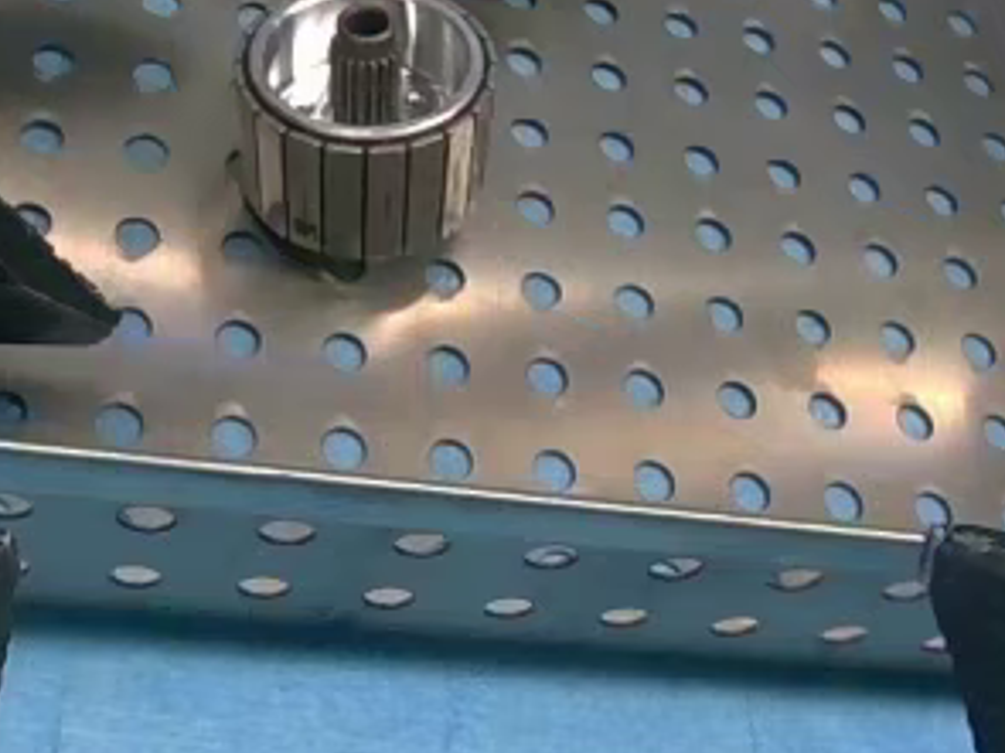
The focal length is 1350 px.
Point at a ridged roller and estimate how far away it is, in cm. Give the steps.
Location: (369, 76)
Opposite edges: (244, 125), (490, 133)
Size in the image = √((490 − 244)² + (133 − 125)²) = 246 px
Real size ≈ 3.2 cm
Depth = focal length × real size ÷ size in the image = 1350 × 3.2 ÷ 246 = 17.6 cm
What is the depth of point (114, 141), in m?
0.193
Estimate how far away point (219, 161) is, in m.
0.195
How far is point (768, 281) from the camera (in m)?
0.207
